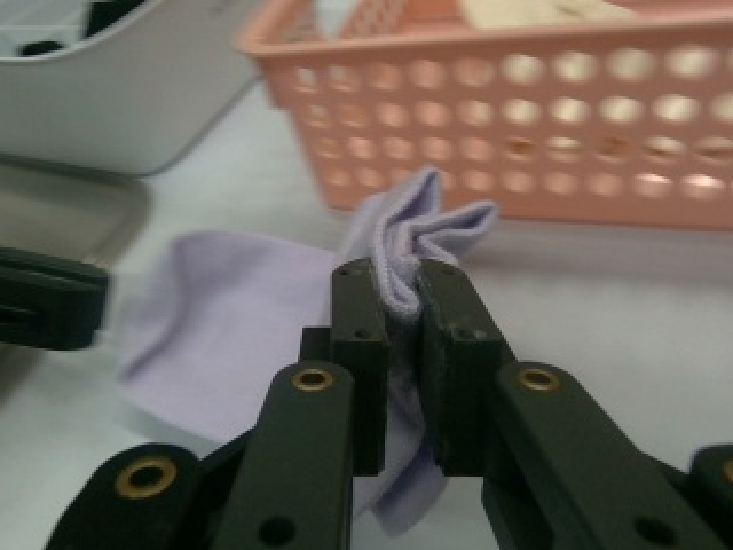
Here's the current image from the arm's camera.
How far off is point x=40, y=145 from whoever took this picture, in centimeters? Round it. 29 centimeters
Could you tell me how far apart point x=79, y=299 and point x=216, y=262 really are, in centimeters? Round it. 5 centimeters
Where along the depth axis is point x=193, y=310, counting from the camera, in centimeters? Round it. 19 centimeters
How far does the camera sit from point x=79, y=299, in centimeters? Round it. 17 centimeters
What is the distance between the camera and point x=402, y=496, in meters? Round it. 0.10 meters
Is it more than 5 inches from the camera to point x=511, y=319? yes
